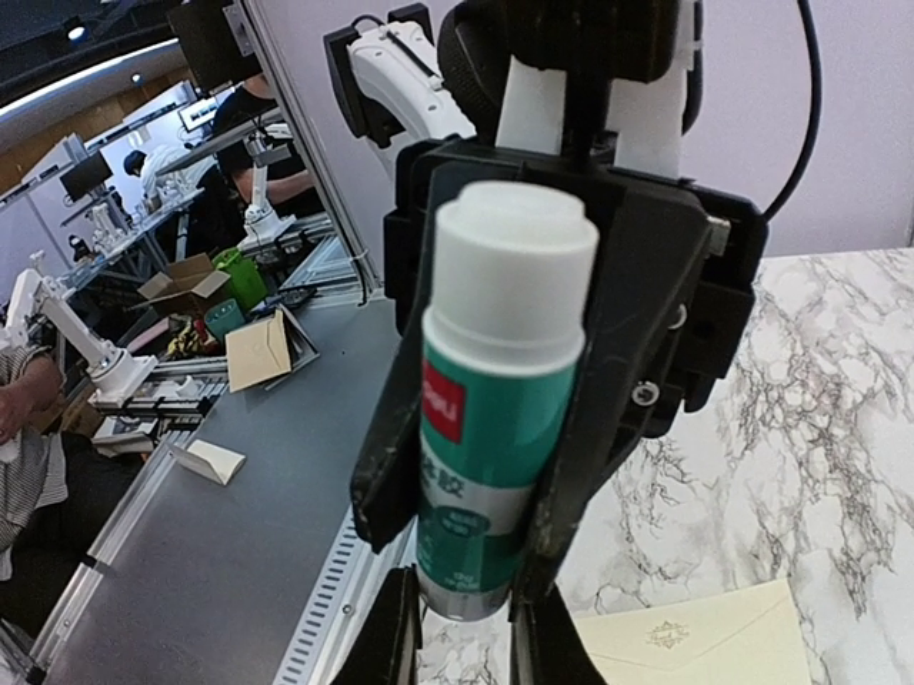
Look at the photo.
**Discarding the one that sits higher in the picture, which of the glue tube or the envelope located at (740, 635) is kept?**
the envelope

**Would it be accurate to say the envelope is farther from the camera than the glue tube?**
yes

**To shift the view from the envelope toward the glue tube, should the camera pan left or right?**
left

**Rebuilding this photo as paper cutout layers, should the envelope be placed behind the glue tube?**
yes

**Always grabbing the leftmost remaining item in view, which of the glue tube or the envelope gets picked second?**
the envelope

